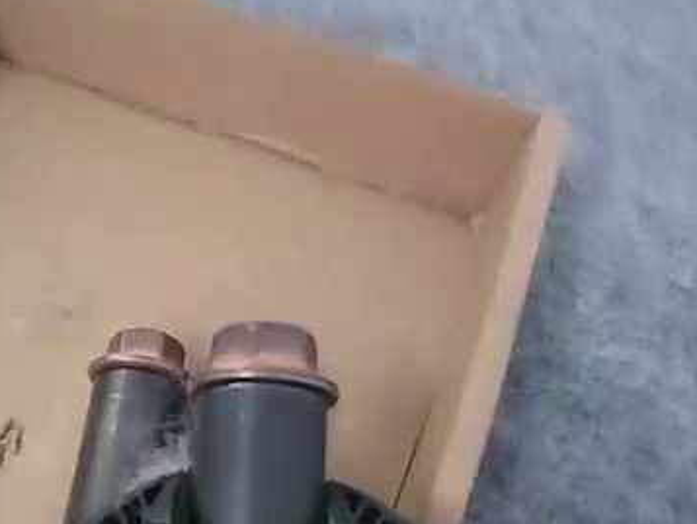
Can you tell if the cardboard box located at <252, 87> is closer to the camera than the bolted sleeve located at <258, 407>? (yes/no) no
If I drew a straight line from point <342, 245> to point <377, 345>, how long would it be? About 2.7 centimeters, straight-line.
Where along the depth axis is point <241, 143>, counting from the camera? 21.7 centimeters.
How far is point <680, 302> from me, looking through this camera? It's about 20.7 centimeters away.
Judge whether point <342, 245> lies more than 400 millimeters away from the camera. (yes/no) no
